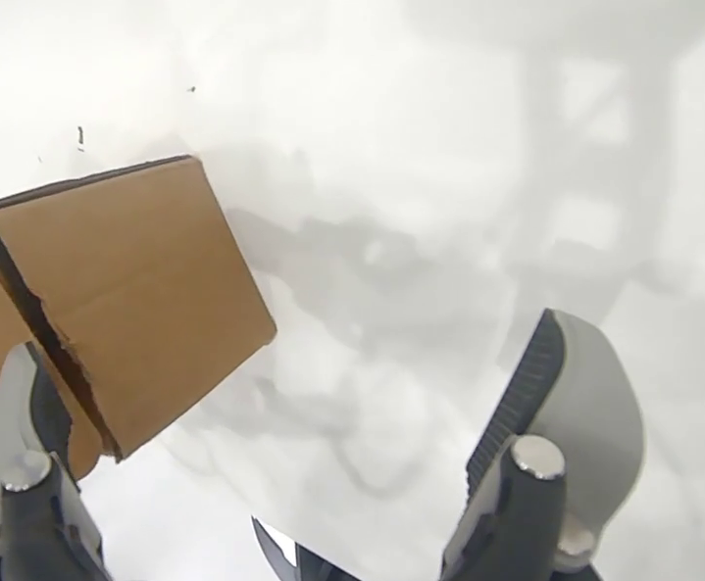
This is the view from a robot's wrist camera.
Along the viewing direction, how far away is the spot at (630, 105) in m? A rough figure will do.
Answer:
0.11
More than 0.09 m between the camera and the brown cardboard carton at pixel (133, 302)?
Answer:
Yes
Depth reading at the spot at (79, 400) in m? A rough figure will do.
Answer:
0.13
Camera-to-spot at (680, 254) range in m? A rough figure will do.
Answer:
0.12
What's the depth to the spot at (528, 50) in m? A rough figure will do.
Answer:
0.12
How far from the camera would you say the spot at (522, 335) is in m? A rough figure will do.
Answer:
0.14
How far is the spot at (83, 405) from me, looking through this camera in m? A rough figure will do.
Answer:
0.13
